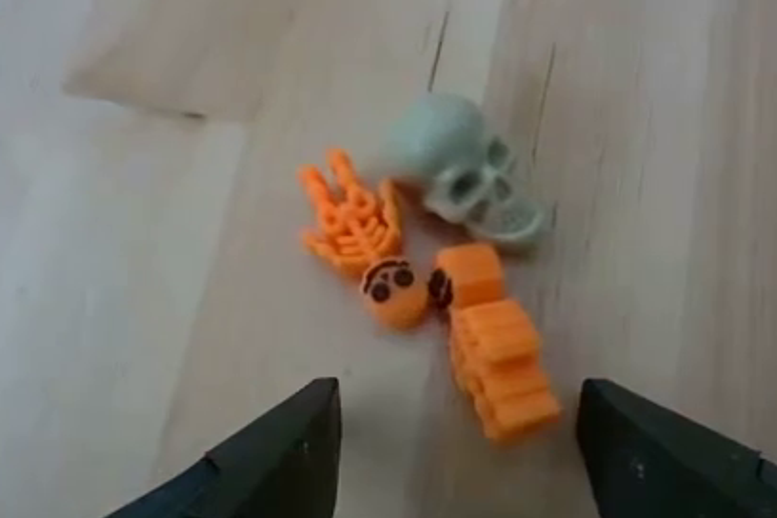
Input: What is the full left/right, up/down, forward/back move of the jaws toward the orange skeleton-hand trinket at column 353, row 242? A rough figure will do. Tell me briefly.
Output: Looks like 0.02 m left, 0.03 m up and 0.01 m forward.
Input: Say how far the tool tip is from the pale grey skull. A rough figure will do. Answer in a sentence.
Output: That's about 0.04 m.
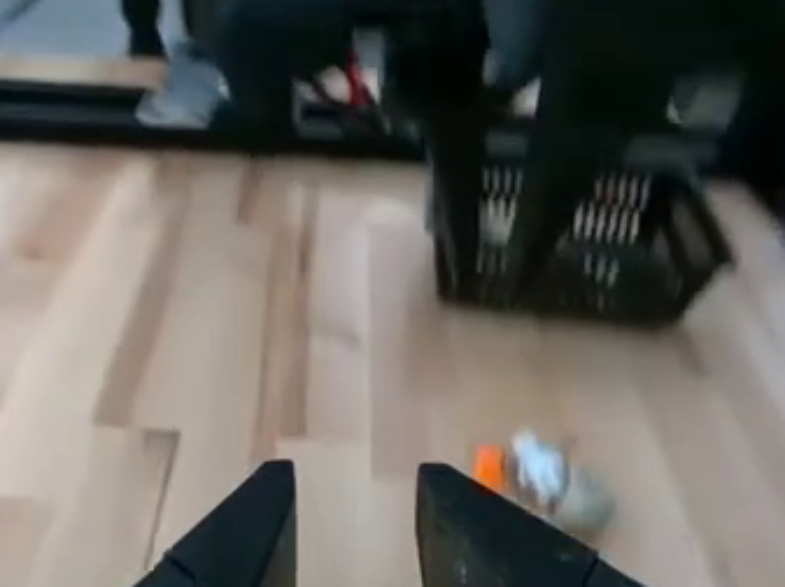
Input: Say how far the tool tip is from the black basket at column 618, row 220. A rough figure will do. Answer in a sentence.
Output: That's about 0.42 m.
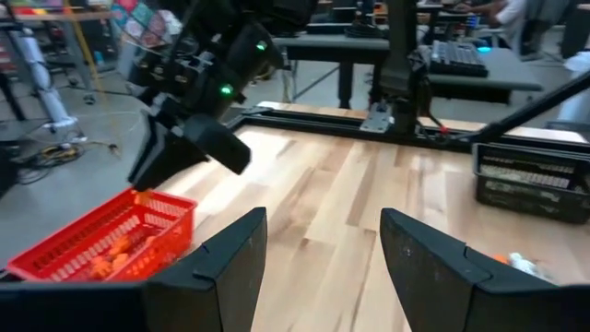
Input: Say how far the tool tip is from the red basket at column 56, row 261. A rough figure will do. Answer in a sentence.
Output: That's about 0.35 m.
